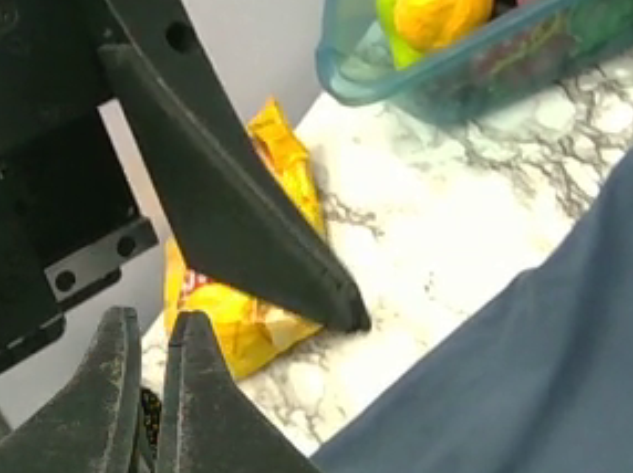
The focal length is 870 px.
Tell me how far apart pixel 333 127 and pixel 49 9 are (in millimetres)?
541

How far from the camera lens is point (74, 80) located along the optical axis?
214 millimetres

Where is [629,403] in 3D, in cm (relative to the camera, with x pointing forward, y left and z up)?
(44.6, -15.1, -8.1)

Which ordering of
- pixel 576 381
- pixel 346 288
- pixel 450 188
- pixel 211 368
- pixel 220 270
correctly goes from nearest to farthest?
pixel 211 368 → pixel 346 288 → pixel 220 270 → pixel 576 381 → pixel 450 188

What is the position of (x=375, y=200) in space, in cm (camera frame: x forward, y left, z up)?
(65.8, -4.2, 2.7)

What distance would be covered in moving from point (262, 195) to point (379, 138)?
513 mm

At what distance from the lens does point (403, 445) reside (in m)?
0.52

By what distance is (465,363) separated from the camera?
20.56 inches

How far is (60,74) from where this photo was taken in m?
0.21

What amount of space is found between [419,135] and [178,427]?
1.917ft

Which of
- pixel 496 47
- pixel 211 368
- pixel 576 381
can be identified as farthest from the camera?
pixel 496 47

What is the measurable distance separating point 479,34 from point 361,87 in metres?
0.09

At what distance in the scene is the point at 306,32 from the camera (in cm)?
79.2

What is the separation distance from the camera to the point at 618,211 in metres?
0.49

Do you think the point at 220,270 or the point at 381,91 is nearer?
the point at 220,270

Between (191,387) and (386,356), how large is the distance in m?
0.47

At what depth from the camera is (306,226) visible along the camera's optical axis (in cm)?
18.4

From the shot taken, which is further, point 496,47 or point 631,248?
point 496,47

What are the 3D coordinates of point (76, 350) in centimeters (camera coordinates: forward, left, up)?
(79.3, 22.4, -10.6)

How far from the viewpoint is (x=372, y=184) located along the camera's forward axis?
2.195ft

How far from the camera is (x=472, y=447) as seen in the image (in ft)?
1.59

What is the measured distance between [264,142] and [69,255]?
49.6 centimetres
